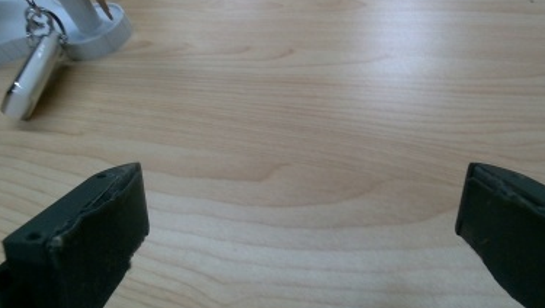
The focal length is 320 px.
The distance from the camera to the spot at (116, 76) comes out to 0.236 m.
The camera is separated from the spot at (342, 108) by 0.190 m.
The segment joining the spot at (151, 301) and the spot at (172, 288) has a length of 0.010 m.
For the spot at (249, 170) versus the spot at (151, 301), closer to the camera is the spot at (151, 301).
In this image, the spot at (231, 175) is behind the spot at (172, 288) by roughly 0.031 m.
The distance between the lens and the spot at (201, 130) is 0.194 m.
